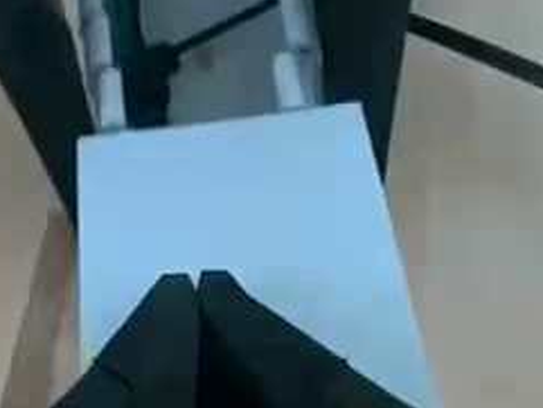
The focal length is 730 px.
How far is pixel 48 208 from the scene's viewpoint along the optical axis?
6.65 inches

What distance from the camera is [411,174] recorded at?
0.578ft

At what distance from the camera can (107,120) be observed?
0.130 metres

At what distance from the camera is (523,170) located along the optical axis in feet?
0.582

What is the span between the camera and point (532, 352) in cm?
15.9

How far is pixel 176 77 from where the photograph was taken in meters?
0.137

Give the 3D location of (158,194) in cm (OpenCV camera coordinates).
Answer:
(-1.9, -0.1, 11.9)

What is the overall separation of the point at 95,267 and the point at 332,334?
37 millimetres

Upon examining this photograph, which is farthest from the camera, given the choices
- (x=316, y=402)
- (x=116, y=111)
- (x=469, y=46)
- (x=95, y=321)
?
(x=469, y=46)

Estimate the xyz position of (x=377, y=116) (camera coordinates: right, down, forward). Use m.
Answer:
(0.019, -0.017, 0.142)

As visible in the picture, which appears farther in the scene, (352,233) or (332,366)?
(352,233)

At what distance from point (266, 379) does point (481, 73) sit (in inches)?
5.27

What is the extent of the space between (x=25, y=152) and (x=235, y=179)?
78 mm

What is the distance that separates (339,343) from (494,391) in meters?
0.060

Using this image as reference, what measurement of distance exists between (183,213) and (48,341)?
0.058m

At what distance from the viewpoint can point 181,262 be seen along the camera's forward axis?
114 millimetres

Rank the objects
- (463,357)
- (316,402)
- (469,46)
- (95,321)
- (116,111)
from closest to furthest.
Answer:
(316,402) → (95,321) → (116,111) → (463,357) → (469,46)

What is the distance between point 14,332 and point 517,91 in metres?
0.130

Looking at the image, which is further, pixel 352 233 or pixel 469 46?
pixel 469 46

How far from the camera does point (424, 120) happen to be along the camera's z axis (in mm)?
183

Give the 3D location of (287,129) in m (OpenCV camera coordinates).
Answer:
(0.002, -0.013, 0.126)

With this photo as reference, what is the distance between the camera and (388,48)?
0.137 metres
